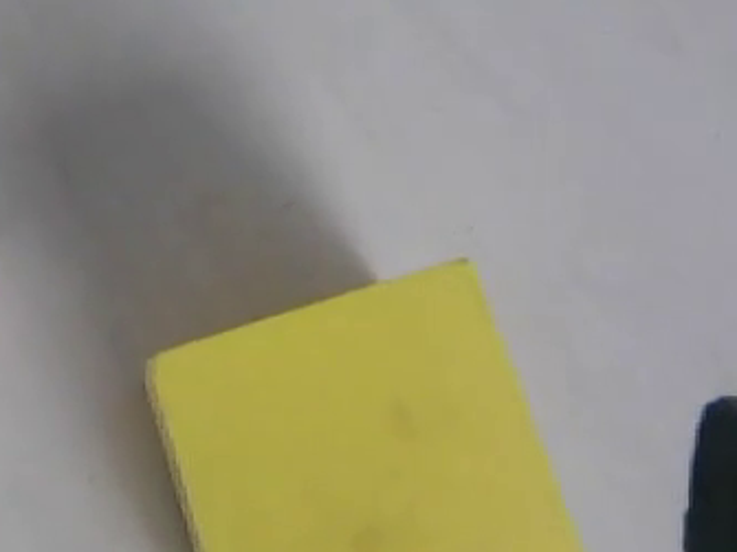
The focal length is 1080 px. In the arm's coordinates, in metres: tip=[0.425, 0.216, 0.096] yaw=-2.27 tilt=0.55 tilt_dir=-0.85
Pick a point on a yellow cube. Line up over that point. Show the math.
Yellow cube: pixel (379, 522)
Where the gripper would land: (247, 454)
Error right in the image ≈ 0.022 m
Error up in the image ≈ -0.010 m
Image right, in the arm's axes = (cos(yaw), sin(yaw)) = (cos(-2.27), sin(-2.27)) = (-0.644, -0.765)
Image up, in the arm's axes = (-sin(yaw), cos(yaw)) = (0.765, -0.644)
Move = error right * image right + error up * image up = 0.022 * (-0.644, -0.765) + (-0.010) * (0.765, -0.644) = (-0.022, -0.010) m
New position = tip + move = (0.425, 0.216) + (-0.022, -0.010) = (0.403, 0.206) m
Distance to move = sqrt((-0.022)^2 + (-0.010)^2) = 0.024 m
Lined up before moving (within 0.02 m)? 0.024 >= 0.02, so no
